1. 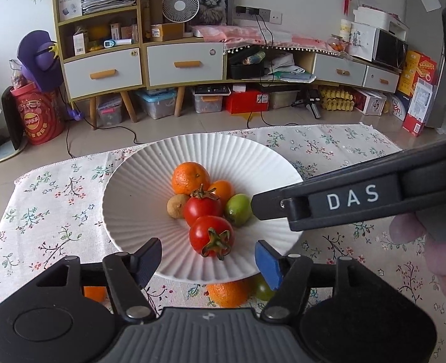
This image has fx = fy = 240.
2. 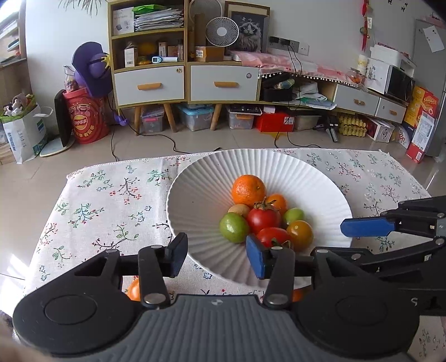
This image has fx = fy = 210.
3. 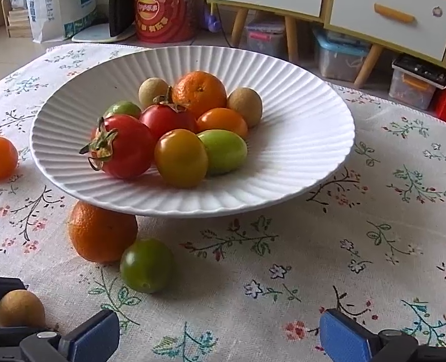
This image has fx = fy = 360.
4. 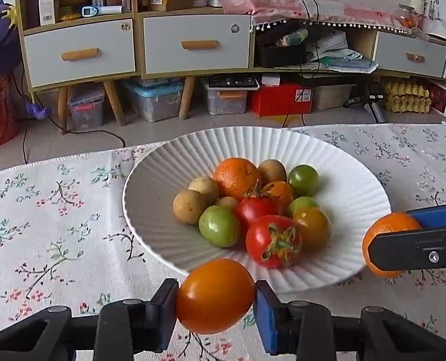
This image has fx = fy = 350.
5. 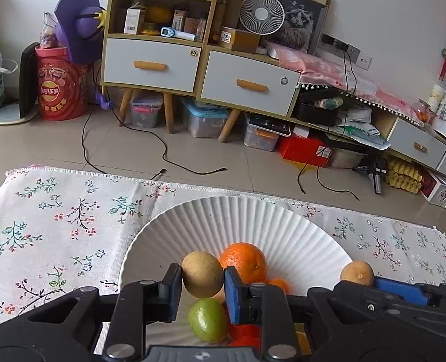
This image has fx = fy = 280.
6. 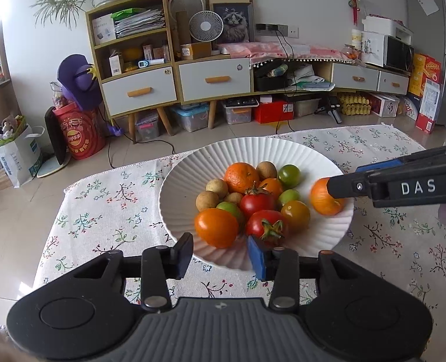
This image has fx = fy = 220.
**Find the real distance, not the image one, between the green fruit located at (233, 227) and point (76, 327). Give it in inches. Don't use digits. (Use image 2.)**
seven inches

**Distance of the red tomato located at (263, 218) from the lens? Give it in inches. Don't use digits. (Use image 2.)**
eight inches

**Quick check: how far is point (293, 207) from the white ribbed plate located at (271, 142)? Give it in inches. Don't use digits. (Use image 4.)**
four inches

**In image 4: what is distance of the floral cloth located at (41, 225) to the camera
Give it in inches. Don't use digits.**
eleven inches

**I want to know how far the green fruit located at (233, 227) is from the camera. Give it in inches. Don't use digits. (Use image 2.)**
eight inches

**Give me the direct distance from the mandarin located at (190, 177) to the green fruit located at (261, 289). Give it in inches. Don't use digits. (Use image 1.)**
five inches

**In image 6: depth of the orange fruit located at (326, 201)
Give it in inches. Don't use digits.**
seven inches

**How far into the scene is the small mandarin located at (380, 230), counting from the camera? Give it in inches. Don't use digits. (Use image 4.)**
six inches

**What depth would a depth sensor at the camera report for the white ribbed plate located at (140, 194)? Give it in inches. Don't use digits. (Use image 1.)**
ten inches

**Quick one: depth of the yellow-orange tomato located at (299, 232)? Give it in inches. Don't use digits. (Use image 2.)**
seven inches

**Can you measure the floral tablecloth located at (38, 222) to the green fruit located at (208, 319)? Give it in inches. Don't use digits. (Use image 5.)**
eight inches

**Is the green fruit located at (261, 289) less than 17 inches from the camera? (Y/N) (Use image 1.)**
Y

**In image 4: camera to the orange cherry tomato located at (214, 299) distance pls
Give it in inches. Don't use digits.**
five inches

